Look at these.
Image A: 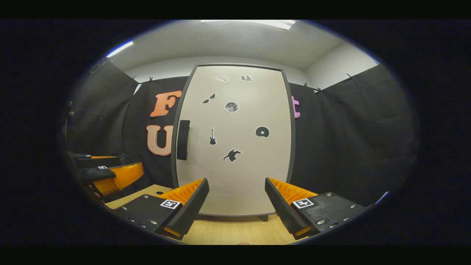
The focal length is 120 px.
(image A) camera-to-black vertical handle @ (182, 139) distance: 324 millimetres
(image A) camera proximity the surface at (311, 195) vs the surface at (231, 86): the surface at (311, 195)
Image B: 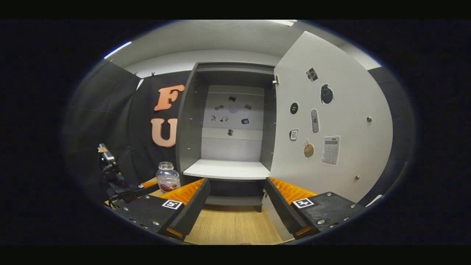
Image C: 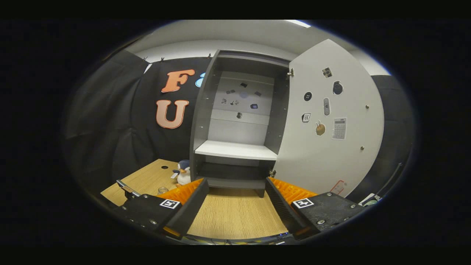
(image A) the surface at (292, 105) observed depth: 363 millimetres
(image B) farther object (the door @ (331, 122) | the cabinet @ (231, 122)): the cabinet
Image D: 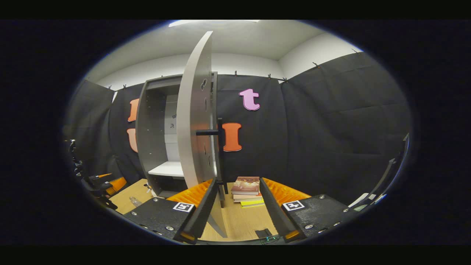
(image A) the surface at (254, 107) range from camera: 369 millimetres
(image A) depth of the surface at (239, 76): 394 millimetres
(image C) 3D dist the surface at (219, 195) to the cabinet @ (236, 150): 329 millimetres
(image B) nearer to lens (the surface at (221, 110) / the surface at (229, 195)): the surface at (229, 195)
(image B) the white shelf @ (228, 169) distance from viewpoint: 575 millimetres
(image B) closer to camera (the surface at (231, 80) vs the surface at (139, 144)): the surface at (231, 80)
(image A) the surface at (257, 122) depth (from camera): 360 millimetres
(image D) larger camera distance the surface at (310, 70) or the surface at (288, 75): the surface at (288, 75)
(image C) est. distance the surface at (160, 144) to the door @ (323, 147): 1266 millimetres
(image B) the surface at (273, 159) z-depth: 465 millimetres
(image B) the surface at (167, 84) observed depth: 994 millimetres
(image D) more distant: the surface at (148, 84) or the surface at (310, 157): the surface at (310, 157)
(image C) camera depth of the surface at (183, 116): 991 millimetres
